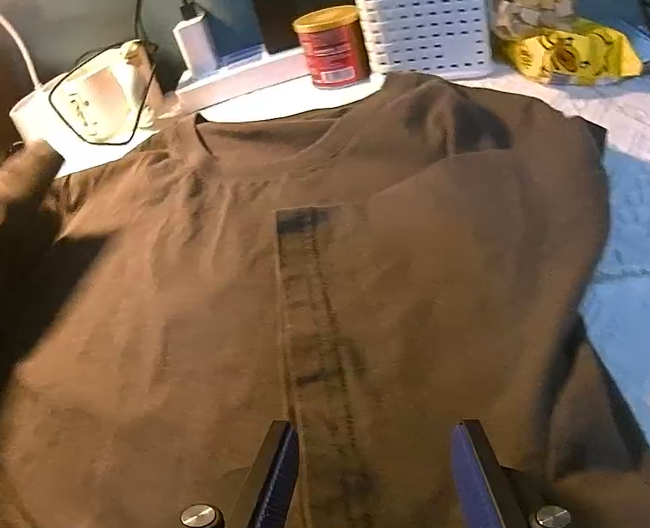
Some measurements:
> How far is the power strip near [242, 81] from the dark brown T-shirt near [206, 304]?
A) 67 cm B) 17 cm C) 26 cm D) 42 cm
C
> what is distance of the yellow bag near [570, 49] to the camera
A) 43 cm B) 26 cm
B
> Is the white perforated basket near [424, 12] more in the foreground than the power strip near [242, 81]?
A) Yes B) No
A
> Estimate the camera's range to the red can near [330, 45].
A) 17 cm B) 34 cm C) 9 cm
B
> Of the two, the long vertical printed strip near [322, 362] and the dark brown T-shirt near [206, 304], which one is farther back?
A) the long vertical printed strip B) the dark brown T-shirt
B
> How far is pixel [469, 190] from where the picture was taken?
A) 21 cm B) 10 cm
A
> Distance between the white perforated basket near [424, 12] and pixel [614, 164] please
A) 38 cm B) 17 cm
B
